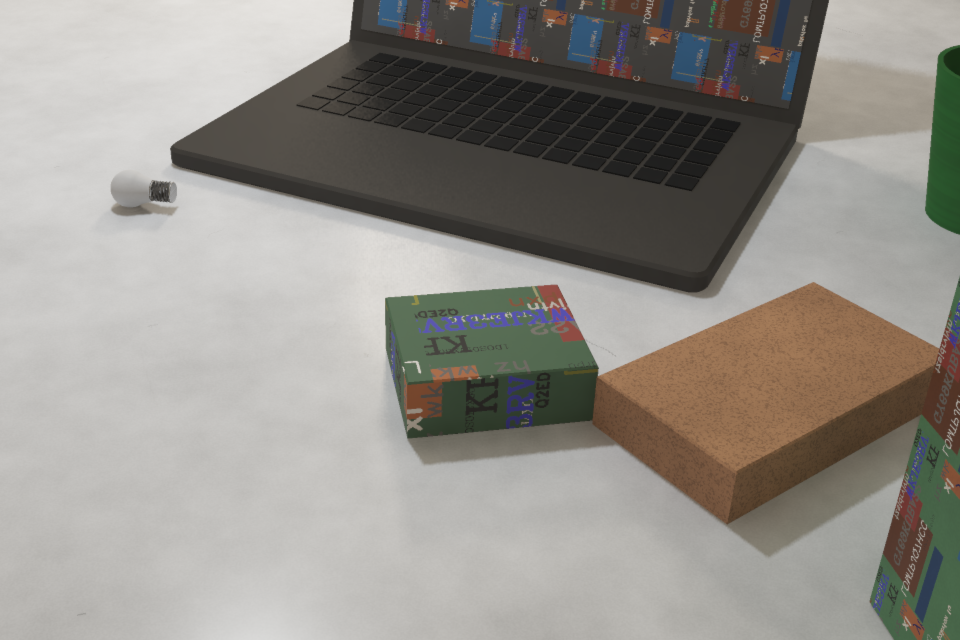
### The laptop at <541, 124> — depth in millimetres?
763

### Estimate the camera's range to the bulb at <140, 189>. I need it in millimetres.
664

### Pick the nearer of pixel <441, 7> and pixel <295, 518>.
pixel <295, 518>

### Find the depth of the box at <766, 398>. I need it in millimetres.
492

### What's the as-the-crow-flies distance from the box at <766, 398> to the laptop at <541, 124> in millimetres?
322

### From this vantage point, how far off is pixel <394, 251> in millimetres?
642

